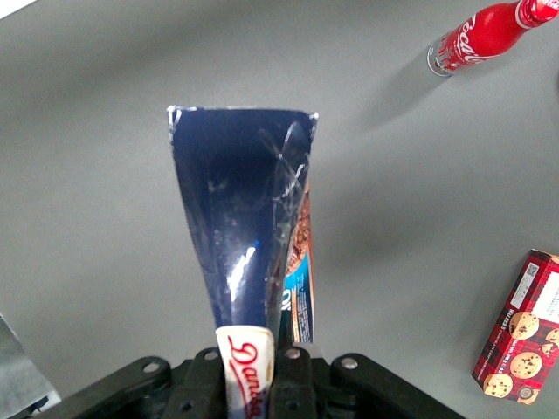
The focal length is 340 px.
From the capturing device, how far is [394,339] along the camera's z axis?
21.48 inches

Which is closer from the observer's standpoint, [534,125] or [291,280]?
[291,280]

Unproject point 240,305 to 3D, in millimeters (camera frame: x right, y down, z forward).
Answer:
(-12, 26, 95)

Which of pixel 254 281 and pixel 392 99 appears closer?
pixel 254 281

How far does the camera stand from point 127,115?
1.545 ft

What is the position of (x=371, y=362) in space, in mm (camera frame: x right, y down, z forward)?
(29, 48, 110)

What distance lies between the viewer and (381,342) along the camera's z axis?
1.795 feet

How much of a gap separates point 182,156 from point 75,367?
0.624 metres

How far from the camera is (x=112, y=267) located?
51.3 cm

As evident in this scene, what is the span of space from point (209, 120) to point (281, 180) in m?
0.024

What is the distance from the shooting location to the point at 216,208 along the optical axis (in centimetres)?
9.2

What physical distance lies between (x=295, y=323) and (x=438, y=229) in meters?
0.417

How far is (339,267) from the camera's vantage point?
514mm

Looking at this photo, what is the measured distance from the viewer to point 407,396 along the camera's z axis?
0.300 feet

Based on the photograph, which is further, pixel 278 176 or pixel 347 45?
pixel 347 45

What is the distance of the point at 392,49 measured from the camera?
45.6 cm

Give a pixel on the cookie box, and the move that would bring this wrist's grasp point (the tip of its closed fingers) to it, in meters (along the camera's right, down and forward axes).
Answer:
(522,336), offset (0.351, 0.120, 0.311)

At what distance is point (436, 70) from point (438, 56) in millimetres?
33
